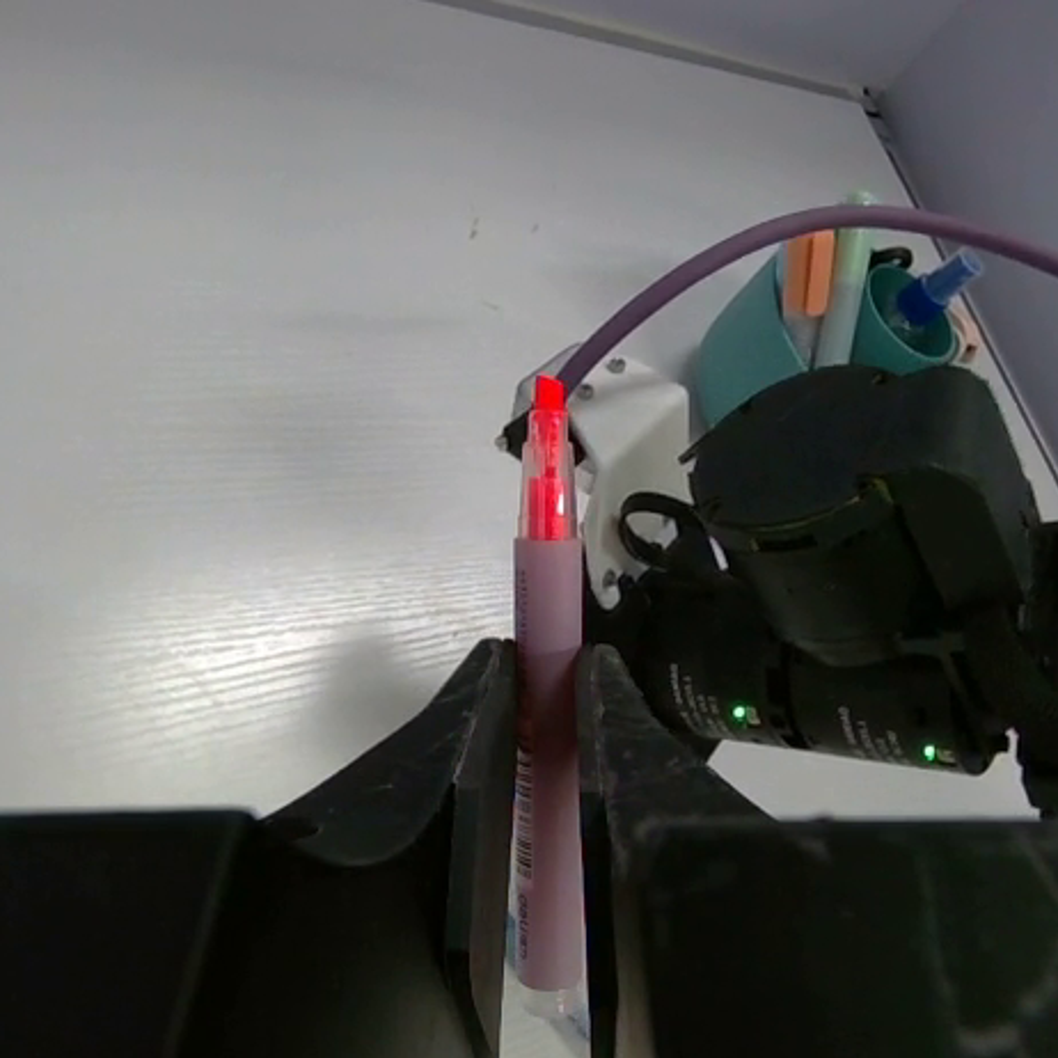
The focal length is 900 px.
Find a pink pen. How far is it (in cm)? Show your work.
Position in the image: (539, 573)
Endpoints: (548, 376), (548, 990)
Apparent span = 990 − 376 = 614 px
True span ≈ 10.1 cm
Distance = focal length × true span ÷ apparent span = 900 × 10.1 ÷ 614 = 14.8 cm
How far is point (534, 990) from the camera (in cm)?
14.9
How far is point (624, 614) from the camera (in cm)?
29.3
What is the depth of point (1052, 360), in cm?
75.8
